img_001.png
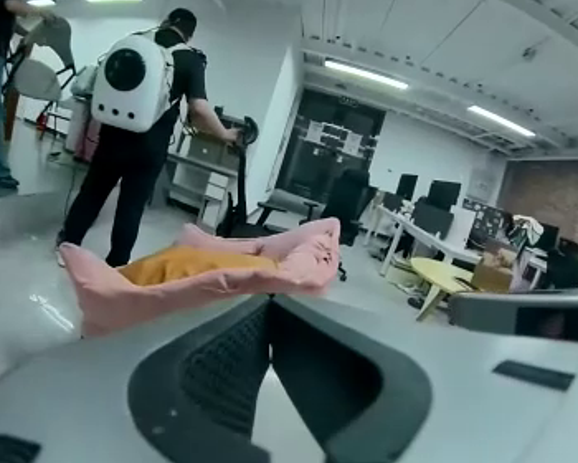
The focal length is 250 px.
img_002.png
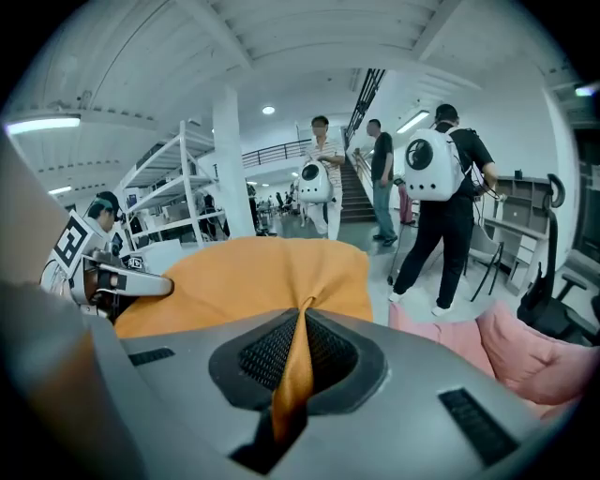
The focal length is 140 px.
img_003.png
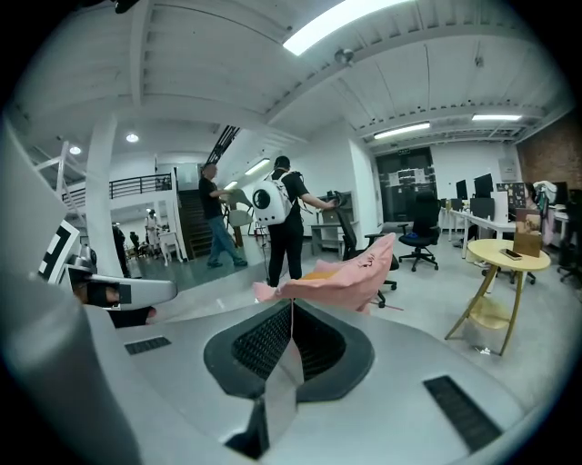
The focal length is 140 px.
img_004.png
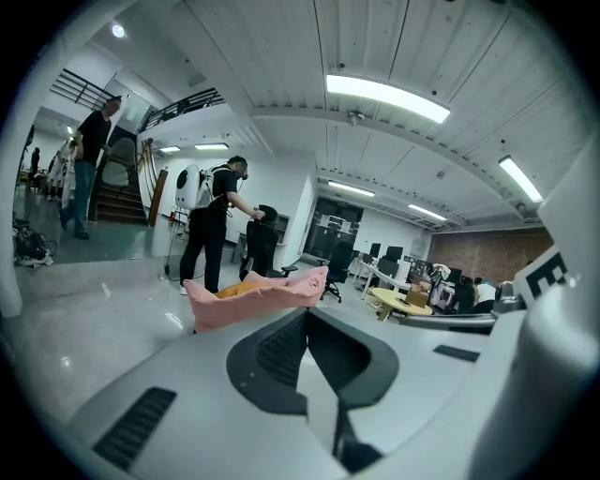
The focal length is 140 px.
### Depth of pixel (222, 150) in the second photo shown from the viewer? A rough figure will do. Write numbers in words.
One hundred thirty-one centimetres.

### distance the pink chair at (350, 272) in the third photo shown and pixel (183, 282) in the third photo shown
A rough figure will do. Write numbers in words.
Two hundred twenty-two centimetres.

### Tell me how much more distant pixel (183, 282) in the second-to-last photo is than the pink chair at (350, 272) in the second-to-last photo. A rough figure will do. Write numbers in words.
One hundred twenty-four centimetres.

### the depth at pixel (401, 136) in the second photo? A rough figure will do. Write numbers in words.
Three hundred thirteen centimetres.

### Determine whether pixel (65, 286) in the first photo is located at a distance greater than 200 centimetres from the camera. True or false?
False.

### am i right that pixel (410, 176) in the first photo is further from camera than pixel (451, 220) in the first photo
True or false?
True.

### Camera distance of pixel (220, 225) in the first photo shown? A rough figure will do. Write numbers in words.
One hundred fifty-nine centimetres.

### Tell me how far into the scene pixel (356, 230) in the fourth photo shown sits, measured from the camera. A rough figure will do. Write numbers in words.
Four hundred forty-three centimetres.

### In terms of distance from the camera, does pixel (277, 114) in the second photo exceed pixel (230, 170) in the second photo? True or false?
True.

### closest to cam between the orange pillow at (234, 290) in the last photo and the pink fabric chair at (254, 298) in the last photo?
The pink fabric chair.

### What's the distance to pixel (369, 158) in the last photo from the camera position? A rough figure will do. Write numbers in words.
Two hundred forty-six centimetres.

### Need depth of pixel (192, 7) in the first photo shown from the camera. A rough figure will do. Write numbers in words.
Two hundred twenty-seven centimetres.

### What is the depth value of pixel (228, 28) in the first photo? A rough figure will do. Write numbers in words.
Two hundred thirty-four centimetres.

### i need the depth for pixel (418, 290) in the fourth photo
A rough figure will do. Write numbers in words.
One hundred centimetres.

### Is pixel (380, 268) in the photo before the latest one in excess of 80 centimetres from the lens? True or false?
False.

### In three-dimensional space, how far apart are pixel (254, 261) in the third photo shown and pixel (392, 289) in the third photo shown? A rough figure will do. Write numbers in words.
Two hundred nine centimetres.

